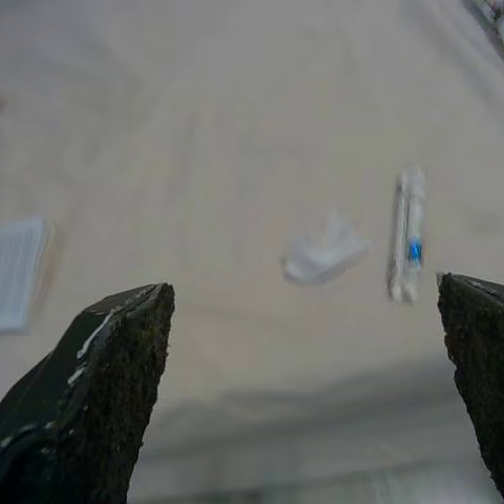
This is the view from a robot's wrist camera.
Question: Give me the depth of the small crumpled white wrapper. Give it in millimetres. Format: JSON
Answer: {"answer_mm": 430}

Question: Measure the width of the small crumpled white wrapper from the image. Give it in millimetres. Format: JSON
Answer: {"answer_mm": 46}

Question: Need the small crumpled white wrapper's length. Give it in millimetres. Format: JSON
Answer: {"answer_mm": 84}

